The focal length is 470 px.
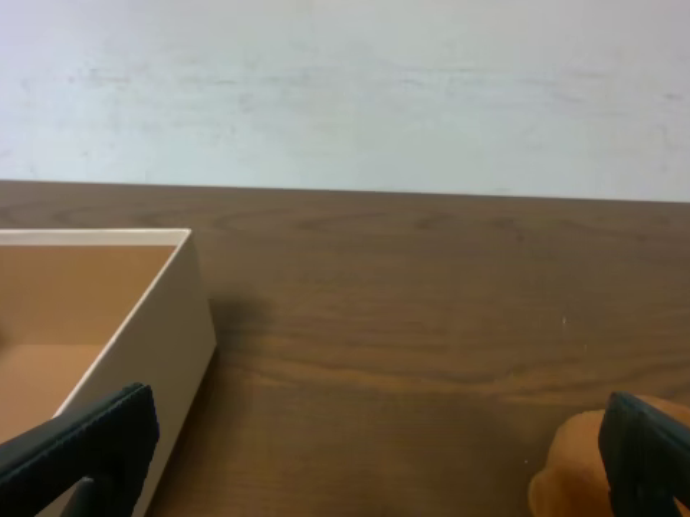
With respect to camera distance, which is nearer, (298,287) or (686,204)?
(298,287)

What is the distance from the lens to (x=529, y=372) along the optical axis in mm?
329

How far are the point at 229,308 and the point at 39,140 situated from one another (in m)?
0.436

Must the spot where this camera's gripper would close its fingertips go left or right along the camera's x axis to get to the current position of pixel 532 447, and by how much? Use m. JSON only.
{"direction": "right", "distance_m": 0.109}

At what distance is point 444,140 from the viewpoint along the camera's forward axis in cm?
55.6

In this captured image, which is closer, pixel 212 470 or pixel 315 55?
pixel 212 470

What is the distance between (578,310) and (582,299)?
0.063ft

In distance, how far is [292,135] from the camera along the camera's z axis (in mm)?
581

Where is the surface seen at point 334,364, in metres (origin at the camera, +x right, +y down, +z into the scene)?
(-0.007, 0.078, 0.345)

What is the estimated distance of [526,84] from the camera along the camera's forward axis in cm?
50.9

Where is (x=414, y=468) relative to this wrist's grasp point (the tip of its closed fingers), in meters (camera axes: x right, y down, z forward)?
(0.036, 0.088, 0.175)

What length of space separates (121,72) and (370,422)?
20.31 inches

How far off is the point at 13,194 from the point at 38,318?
0.374 m

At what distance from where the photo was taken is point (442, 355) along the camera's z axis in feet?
1.141

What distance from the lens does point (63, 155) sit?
64.9cm

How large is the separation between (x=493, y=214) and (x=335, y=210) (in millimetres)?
188

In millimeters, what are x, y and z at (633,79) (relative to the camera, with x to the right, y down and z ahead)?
(316, -196, 490)

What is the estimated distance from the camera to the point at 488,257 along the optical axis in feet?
1.520

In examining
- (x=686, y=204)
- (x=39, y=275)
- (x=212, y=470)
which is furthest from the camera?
(x=686, y=204)

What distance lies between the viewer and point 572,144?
1.758 ft

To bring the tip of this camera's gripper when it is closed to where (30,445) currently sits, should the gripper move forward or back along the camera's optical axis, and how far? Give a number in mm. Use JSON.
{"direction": "back", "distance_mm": 26}

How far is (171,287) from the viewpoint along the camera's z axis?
11.11 inches

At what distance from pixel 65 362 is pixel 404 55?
43.7cm

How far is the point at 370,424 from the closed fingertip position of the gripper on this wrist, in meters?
0.216

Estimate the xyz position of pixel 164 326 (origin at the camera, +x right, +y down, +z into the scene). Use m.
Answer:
(-0.102, 0.039, 0.270)

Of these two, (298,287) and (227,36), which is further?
(227,36)

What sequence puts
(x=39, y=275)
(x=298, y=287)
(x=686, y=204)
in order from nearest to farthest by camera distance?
(x=39, y=275) → (x=298, y=287) → (x=686, y=204)
